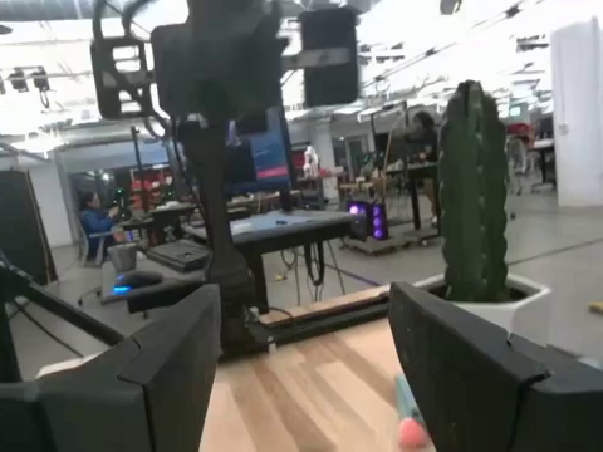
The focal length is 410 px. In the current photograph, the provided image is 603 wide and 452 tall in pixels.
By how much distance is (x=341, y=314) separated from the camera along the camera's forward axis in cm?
80.5

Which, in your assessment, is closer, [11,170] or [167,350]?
[167,350]

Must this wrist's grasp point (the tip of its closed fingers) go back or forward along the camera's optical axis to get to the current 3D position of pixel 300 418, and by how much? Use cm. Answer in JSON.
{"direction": "forward", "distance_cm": 39.5}

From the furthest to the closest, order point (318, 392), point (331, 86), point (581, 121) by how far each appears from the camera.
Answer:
1. point (581, 121)
2. point (318, 392)
3. point (331, 86)

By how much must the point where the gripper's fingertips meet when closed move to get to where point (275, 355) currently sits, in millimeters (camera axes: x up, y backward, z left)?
(-202, -580, 46)

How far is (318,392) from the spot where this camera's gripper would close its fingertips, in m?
0.500

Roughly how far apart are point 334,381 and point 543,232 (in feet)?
16.539

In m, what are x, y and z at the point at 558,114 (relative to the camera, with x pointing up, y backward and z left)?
(1.453, -5.595, -3.341)

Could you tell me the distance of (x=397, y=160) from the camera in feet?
17.907

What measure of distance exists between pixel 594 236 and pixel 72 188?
584.3 centimetres

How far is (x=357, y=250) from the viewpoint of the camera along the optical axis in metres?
5.257

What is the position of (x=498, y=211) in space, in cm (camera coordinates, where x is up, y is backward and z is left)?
(1.5, -43.4, -20.0)

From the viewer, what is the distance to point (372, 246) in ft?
16.226

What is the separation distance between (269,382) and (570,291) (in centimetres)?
324.5

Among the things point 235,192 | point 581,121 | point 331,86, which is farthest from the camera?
point 581,121

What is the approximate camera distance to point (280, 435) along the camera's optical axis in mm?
477

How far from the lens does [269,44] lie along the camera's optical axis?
296 millimetres

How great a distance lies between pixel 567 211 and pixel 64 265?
21.600 ft

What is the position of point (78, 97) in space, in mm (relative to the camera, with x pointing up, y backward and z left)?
(1506, -4535, 2605)

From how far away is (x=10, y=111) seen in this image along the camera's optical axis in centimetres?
430.2

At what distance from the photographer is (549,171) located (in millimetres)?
6515

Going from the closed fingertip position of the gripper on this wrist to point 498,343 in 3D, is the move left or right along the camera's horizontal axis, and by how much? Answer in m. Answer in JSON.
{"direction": "right", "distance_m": 0.033}

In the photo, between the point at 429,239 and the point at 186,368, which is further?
the point at 429,239

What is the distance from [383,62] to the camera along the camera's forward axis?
5.418m

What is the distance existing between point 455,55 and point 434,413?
6278 mm

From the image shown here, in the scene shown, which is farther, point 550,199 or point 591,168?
point 550,199

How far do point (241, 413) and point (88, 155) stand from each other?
5.026 m
